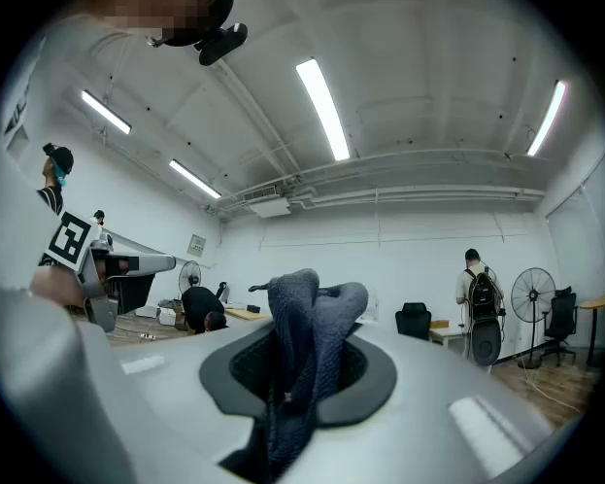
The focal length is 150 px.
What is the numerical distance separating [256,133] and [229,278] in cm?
329.3

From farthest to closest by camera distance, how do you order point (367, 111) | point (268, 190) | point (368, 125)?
point (268, 190) > point (368, 125) > point (367, 111)

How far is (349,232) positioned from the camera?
8.877ft

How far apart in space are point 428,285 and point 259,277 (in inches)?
125.87

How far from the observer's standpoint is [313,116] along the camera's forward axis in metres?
1.85

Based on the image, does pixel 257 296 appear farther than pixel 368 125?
Yes

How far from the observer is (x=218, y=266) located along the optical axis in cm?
383.9

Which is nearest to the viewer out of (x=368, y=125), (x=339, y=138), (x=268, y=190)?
(x=339, y=138)

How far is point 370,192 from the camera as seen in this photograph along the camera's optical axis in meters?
2.14

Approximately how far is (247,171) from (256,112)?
128.0 cm

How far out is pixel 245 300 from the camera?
3034 millimetres

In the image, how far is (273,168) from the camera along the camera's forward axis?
2.76 m

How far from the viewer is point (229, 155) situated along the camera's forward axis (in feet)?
8.08

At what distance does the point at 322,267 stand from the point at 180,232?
3605 mm

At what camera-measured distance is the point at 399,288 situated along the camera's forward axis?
1.99m

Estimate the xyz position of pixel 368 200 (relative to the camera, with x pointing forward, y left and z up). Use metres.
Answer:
(2.313, -1.122, 0.701)

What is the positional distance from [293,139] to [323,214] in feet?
5.22

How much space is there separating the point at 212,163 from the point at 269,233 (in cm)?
205.7

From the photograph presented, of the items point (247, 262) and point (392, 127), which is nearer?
point (392, 127)

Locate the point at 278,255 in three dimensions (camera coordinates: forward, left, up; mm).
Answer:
(3163, 532, -288)

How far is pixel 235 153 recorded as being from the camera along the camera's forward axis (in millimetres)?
2407

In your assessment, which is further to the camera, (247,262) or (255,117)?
(247,262)

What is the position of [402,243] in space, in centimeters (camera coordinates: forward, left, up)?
(221.6, -170.7, -2.6)
